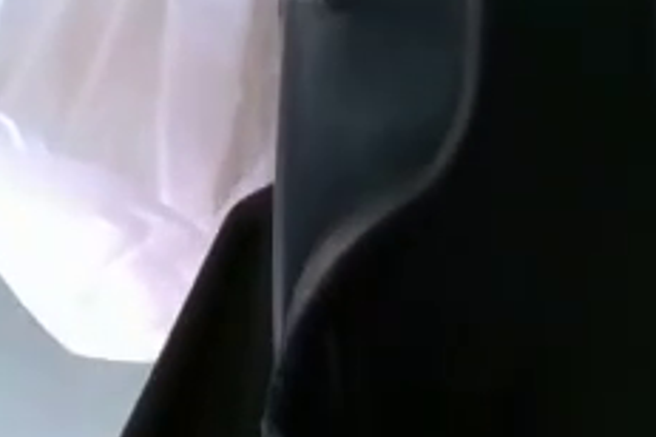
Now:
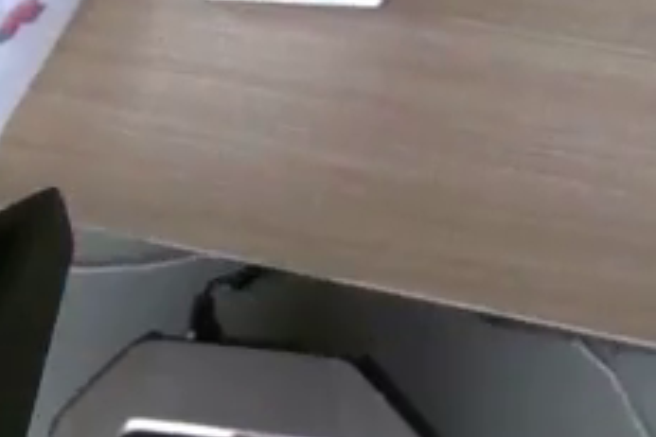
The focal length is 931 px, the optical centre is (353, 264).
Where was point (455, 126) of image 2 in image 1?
out of view
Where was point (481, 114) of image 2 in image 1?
out of view
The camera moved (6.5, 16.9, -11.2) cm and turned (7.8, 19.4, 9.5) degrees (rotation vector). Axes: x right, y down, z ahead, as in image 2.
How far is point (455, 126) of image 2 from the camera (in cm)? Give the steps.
Match in image 1: out of view, so can't triangulate
Depth by eye ~ 45.0 cm
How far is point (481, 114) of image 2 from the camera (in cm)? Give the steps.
Match in image 1: out of view, so can't triangulate
Depth by eye ~ 44.9 cm
